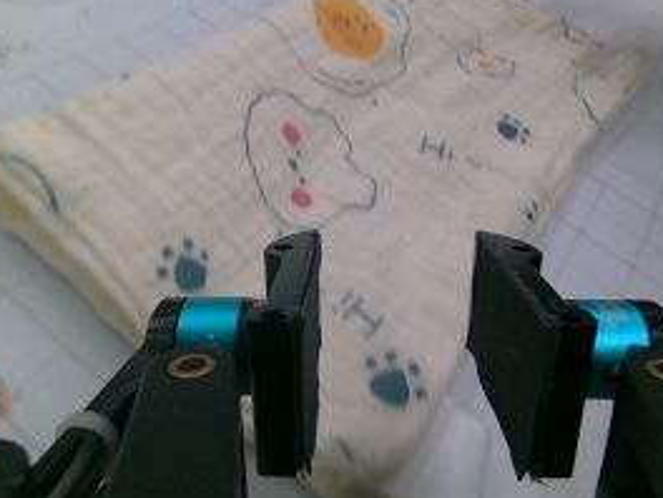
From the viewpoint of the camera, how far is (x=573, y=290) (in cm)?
19.7

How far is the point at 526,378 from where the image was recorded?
0.078 m

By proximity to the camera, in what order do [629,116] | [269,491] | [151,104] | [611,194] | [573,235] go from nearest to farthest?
[269,491] < [151,104] < [573,235] < [611,194] < [629,116]

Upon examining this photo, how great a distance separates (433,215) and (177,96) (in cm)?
9.9

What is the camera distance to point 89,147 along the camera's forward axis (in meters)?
0.160

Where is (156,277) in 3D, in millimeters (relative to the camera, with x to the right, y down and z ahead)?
(-47, 8, 148)

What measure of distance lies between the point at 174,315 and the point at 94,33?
18.4 cm

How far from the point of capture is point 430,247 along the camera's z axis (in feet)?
0.629

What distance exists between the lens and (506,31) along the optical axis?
296 mm

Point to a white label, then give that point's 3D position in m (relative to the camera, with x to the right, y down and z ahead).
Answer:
(440, 466), at (0.029, 0.058, 0.144)

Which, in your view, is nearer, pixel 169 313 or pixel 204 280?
pixel 169 313

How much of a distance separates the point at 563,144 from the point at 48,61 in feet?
0.720

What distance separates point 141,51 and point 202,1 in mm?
51

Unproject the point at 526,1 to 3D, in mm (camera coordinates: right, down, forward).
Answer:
(117, -149, 325)

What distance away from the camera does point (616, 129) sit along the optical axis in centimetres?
27.5

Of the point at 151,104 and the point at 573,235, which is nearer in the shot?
the point at 151,104

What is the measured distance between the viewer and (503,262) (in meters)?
0.092

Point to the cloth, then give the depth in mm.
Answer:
(315,164), 200 mm

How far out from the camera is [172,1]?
24.9 cm
